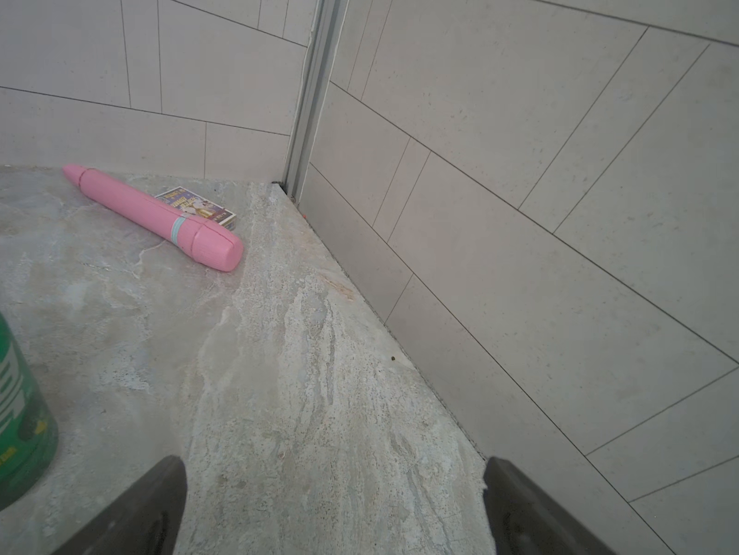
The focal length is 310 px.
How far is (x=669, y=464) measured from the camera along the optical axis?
234 mm

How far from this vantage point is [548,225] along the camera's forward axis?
0.909ft

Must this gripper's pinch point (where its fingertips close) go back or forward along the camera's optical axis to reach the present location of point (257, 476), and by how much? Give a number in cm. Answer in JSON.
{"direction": "forward", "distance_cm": 11.6}

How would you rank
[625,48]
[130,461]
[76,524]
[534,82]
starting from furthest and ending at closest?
1. [534,82]
2. [625,48]
3. [130,461]
4. [76,524]

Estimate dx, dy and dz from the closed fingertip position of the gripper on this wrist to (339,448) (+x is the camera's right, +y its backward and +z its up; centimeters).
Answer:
(-1.5, -15.7, -7.6)

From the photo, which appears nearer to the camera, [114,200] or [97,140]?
[114,200]

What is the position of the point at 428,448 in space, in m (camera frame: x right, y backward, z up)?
(0.052, -0.285, -0.146)

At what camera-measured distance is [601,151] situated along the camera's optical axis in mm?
251

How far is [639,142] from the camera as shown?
23.5cm

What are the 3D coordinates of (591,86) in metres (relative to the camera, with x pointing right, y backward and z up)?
(0.157, -0.253, 0.127)

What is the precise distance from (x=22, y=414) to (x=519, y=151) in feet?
1.22

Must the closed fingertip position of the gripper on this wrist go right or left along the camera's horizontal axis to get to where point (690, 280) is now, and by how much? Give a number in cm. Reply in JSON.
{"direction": "right", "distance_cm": 20.9}

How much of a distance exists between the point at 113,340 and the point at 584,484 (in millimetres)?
403

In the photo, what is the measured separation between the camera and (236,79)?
46.1 centimetres

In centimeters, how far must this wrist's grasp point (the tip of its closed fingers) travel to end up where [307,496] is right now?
15.5

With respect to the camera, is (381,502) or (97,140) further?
(97,140)

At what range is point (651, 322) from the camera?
9.23 inches

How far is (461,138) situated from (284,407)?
11.50 inches

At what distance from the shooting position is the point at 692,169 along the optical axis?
0.22m

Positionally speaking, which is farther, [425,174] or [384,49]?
[384,49]

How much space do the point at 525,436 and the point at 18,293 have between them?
1.509ft

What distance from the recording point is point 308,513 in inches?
8.06

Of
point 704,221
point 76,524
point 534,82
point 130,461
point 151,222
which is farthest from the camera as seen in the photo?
point 151,222

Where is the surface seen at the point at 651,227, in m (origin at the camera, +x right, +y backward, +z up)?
(0.184, -0.232, 0.030)

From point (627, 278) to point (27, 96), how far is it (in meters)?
0.62

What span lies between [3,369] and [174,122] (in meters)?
0.43

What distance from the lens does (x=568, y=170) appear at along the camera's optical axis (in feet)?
0.87
